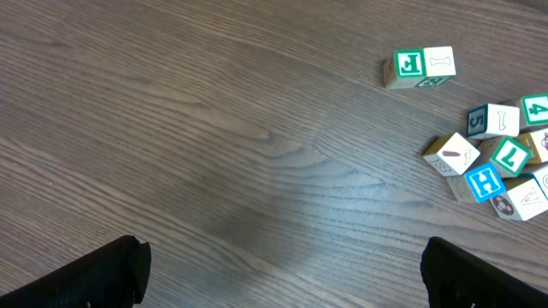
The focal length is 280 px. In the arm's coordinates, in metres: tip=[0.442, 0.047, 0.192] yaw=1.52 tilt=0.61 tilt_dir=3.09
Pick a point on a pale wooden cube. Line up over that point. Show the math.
Pale wooden cube: pixel (451, 154)
Spot straight below the gripper: (272, 217)
Error right in the picture ≈ 0.171 m
Error up in the picture ≈ 0.063 m
Picture right, in the arm's axes = (cos(yaw), sin(yaw)) = (cos(1.52), sin(1.52)) = (0.051, 0.999)
Picture up, in the arm's axes = (-sin(yaw), cos(yaw)) = (-0.999, 0.051)
Move = error right × picture right + error up × picture up = 0.171 × (0.051, 0.999) + 0.063 × (-0.999, 0.051) = (-0.054, 0.174) m
Goal = tip + move = (0.442, 0.047) + (-0.054, 0.174) = (0.388, 0.221) m
Length of the move = √((-0.054)² + 0.174²) = 0.182 m
Already lined up (within 0.02 m)? 0.182 ≥ 0.02, so no
